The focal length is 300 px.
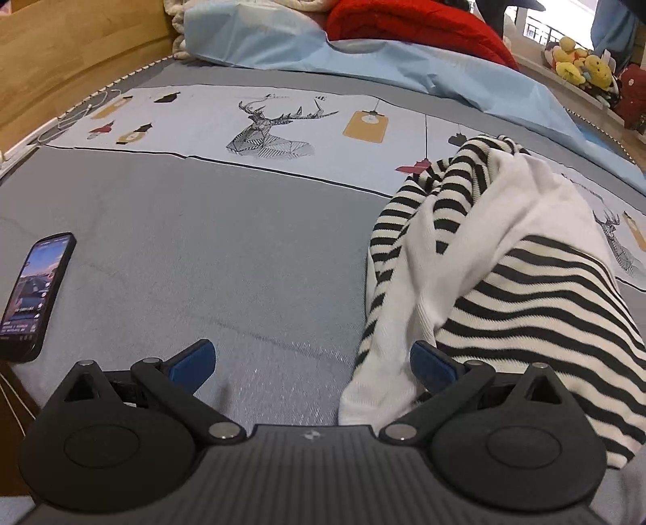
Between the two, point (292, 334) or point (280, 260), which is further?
point (280, 260)

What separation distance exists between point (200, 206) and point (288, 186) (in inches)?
4.00

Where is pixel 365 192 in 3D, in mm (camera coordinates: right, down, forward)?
(58, -89, 335)

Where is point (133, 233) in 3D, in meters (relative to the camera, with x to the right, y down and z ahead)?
(-0.197, -0.040, 0.283)

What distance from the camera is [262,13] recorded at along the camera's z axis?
0.600 metres

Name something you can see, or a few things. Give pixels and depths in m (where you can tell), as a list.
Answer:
- phone (34, 294)
- striped garment (504, 259): 0.171 m
- grey bed cover (226, 259): 0.266 m
- deer-print band (274, 129)

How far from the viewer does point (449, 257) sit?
6.69 inches

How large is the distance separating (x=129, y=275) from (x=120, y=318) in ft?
0.158

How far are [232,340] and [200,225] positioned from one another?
0.445 ft

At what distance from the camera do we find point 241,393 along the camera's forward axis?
192 millimetres

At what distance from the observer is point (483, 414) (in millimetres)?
59

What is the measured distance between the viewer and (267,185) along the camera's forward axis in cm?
33.5

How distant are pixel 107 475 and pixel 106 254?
29.6 centimetres

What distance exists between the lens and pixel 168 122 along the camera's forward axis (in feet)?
1.510

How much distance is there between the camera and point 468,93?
23.30 inches

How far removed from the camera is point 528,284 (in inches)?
6.30

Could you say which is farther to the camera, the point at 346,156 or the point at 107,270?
the point at 346,156

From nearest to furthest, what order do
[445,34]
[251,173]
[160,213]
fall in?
[160,213] < [251,173] < [445,34]
